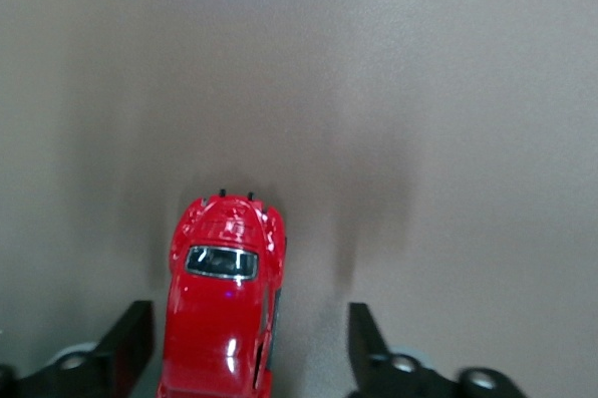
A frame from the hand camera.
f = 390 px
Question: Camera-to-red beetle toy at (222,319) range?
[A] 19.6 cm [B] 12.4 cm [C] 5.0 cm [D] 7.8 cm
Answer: B

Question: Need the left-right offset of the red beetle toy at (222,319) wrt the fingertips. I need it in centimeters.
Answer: Left: 0.8 cm.

